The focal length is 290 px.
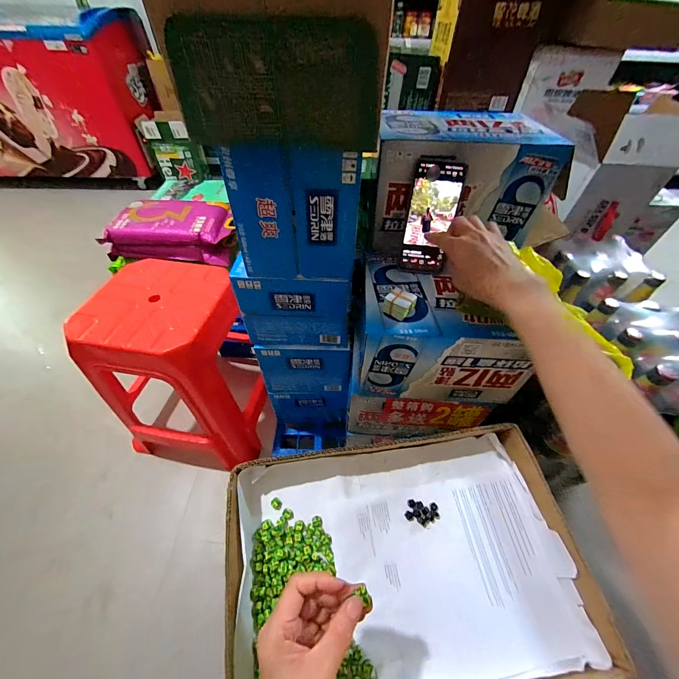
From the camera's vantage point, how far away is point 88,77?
1542 millimetres

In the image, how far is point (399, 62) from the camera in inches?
34.95

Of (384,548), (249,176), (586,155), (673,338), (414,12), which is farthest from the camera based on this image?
(414,12)

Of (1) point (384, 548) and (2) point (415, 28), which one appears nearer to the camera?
(1) point (384, 548)

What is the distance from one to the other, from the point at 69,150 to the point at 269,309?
2229 millimetres

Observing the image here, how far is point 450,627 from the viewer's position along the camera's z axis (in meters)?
0.366

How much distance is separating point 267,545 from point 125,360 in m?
0.439

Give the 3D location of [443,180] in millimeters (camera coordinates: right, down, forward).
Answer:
(154, -235, 432)

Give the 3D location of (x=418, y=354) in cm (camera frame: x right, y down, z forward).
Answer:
(11.7, 2.2, 43.5)

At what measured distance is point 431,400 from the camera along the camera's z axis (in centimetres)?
53.6

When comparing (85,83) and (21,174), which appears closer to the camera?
(85,83)

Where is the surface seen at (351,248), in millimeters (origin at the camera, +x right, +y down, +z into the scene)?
(17, -138, 440)

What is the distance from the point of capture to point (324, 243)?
43.5 cm

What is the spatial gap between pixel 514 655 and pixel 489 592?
58mm

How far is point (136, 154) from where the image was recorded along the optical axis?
1.821m

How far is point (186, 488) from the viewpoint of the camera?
85.6cm

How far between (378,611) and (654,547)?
30.2 centimetres

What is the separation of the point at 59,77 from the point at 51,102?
147mm

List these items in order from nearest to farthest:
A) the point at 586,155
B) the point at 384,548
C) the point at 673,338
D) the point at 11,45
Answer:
the point at 384,548 < the point at 673,338 < the point at 586,155 < the point at 11,45

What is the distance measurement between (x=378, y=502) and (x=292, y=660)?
0.231 m

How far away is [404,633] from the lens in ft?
1.188

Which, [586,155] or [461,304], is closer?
[461,304]

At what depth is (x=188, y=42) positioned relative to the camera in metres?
0.248
